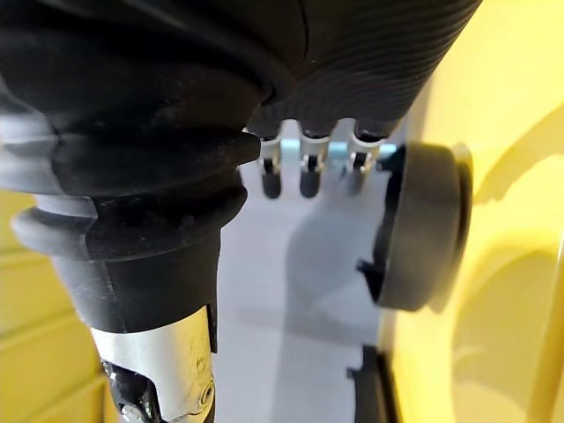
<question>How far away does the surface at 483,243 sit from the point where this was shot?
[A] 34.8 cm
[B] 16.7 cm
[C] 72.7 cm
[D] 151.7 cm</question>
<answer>B</answer>
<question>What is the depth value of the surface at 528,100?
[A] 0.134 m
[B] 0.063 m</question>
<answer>A</answer>
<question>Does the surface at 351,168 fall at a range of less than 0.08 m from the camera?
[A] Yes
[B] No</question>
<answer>B</answer>
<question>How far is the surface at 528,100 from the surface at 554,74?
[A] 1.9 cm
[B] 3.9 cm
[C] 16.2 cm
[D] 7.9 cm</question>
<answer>A</answer>
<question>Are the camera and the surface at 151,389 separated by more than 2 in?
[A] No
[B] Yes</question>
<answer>B</answer>
